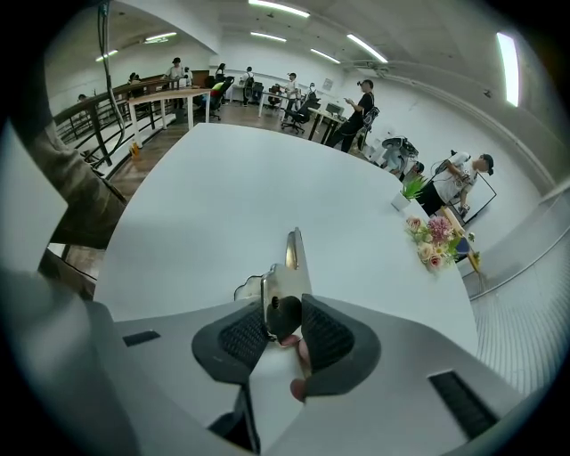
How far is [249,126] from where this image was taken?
8.262 ft

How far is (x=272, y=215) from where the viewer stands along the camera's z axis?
0.19 metres

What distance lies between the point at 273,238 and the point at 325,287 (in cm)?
8.9

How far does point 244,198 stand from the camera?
19.5cm

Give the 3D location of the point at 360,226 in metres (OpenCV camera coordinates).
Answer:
(0.140, -0.005, 0.242)

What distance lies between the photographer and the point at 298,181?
26.5 centimetres

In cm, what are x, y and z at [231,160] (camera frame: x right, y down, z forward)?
(-11.4, -13.8, 24.2)

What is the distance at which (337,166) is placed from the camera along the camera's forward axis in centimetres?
38.4

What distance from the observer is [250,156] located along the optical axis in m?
0.27

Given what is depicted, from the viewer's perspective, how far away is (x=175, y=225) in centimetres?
13.7

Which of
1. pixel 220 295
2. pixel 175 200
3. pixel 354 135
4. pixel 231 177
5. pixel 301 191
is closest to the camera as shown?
pixel 220 295

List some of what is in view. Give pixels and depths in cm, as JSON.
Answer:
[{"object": "white table", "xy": [223, 187], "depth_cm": 19.6}, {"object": "small green plant", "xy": [411, 189], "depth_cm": 29.5}]

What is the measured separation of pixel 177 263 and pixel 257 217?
4.41 inches

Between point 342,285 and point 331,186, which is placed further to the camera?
point 331,186

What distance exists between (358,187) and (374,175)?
0.23 metres

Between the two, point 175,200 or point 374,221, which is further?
point 374,221

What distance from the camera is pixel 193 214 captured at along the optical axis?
0.505ft

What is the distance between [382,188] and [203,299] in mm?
570
